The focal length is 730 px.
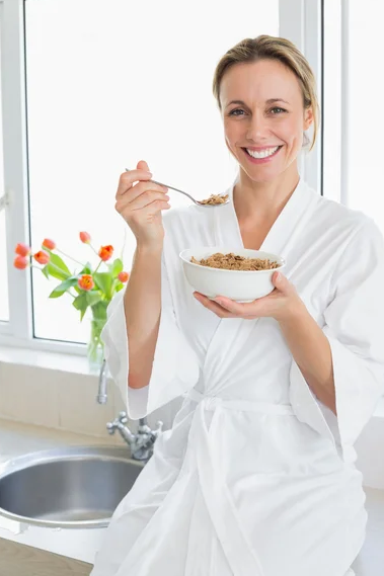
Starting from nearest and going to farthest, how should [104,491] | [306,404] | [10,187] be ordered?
[306,404] < [104,491] < [10,187]

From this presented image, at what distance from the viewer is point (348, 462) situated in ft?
4.64

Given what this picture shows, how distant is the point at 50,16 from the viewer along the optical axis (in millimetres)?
2539

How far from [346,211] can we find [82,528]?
93cm

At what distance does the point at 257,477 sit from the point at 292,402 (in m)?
0.15

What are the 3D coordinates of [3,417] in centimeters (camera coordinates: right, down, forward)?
(-63, 43, 247)

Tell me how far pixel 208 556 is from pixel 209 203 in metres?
0.69

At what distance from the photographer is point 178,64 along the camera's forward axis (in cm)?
230

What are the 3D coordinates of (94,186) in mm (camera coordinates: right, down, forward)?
(-336, -350, 2537)

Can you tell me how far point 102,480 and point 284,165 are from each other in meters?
1.14

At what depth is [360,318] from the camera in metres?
1.37

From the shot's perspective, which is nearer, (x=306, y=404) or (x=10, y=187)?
(x=306, y=404)

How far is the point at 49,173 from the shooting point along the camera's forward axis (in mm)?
2618

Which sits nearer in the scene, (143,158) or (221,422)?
(221,422)

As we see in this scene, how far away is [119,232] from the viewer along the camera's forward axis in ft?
8.15

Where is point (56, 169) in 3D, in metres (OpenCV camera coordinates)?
(-0.48, -0.42, 2.60)

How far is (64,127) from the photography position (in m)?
2.57

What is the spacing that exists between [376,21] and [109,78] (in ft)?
3.06

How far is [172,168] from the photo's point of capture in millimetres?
2350

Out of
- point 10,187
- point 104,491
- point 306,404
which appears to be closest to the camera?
point 306,404

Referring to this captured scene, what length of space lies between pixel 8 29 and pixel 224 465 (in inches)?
71.9

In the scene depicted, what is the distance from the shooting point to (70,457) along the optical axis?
6.99 ft
